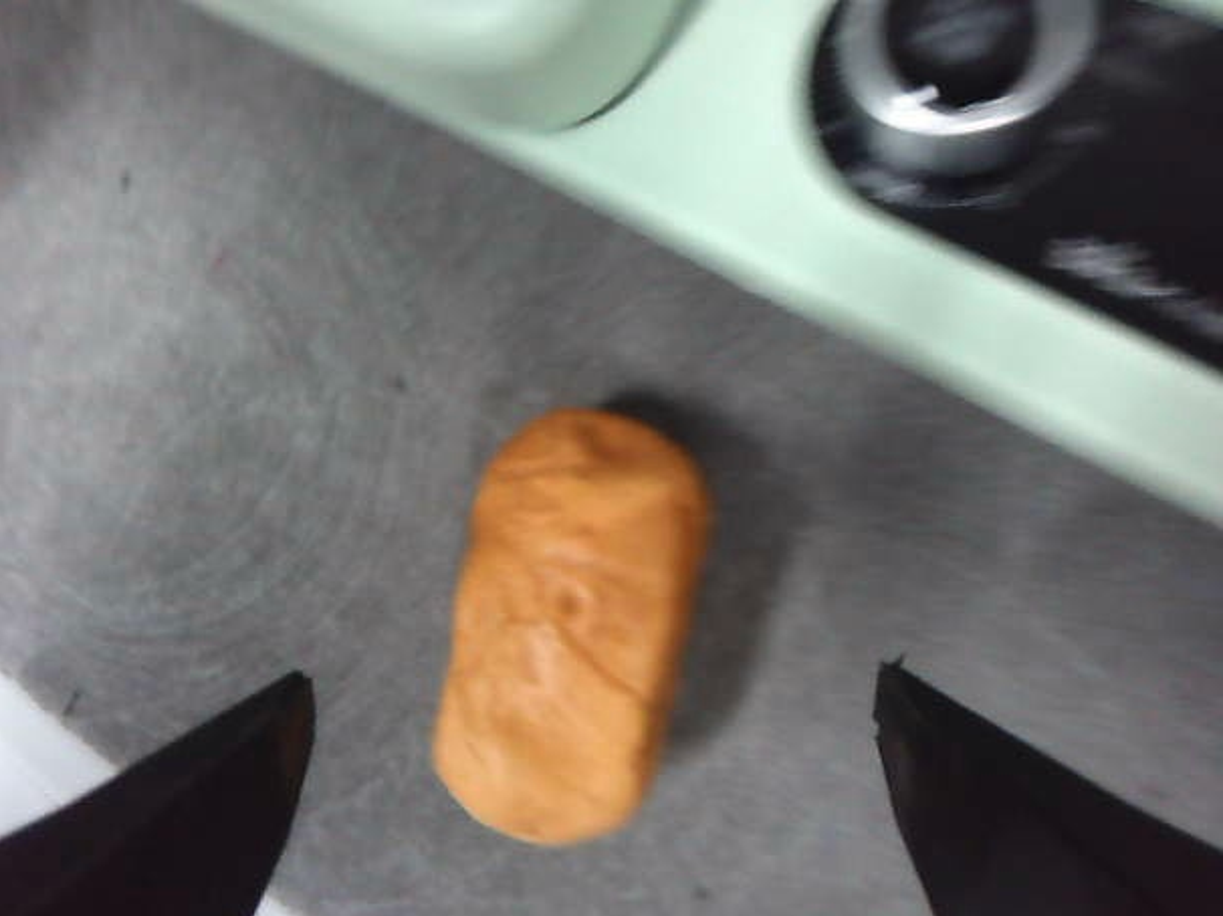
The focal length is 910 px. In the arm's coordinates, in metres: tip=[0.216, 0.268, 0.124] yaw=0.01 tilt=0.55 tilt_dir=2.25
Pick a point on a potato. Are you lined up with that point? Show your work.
Potato: pixel (574, 624)
Spot straight below the gripper: (743, 629)
Gap right in the image: about -0.025 m
Gap up in the image: about 0.003 m
Image right, in the arm's axes = (cos(yaw), sin(yaw)) = (cos(0.01), sin(0.01)) = (1.000, 0.010)
Image up, in the arm's axes = (-sin(yaw), cos(yaw)) = (-0.010, 1.000)
Move = gap right * image right + gap up * image up = -0.025 * (1.000, 0.010) + 0.003 * (-0.010, 1.000) = (-0.025, 0.003) m
Target = tip + move = (0.216, 0.268) + (-0.025, 0.003) = (0.191, 0.271) m
Distance to move = sqrt((-0.025)^2 + 0.003^2) = 0.025 m
Lined up (within 0.02 m)? 0.025 >= 0.02, so no
